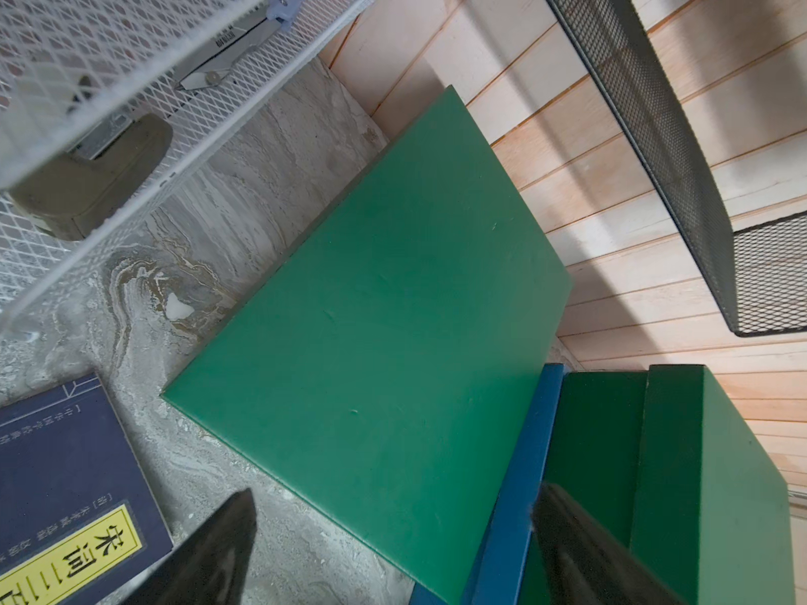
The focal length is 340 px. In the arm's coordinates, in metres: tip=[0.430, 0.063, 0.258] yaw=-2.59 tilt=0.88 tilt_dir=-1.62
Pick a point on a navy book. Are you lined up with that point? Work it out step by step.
Navy book: pixel (43, 526)
Spot straight below the gripper: (276, 444)
Offset right in the picture ~ -0.110 m
Offset up in the picture ~ -0.051 m
Picture right, in the arm's axes = (cos(yaw), sin(yaw)) = (cos(-2.59), sin(-2.59)) = (-0.852, -0.524)
Picture up, in the arm's axes = (-sin(yaw), cos(yaw)) = (0.524, -0.852)
Move = offset right * picture right + offset up * picture up = -0.110 * (-0.852, -0.524) + (-0.051) * (0.524, -0.852) = (0.067, 0.101) m
New position = tip + move = (0.430, 0.063) + (0.067, 0.101) = (0.497, 0.164) m
Distance to move = sqrt(0.067**2 + 0.101**2) = 0.121 m
Lined up (within 0.02 m)? 0.121 >= 0.02, so no
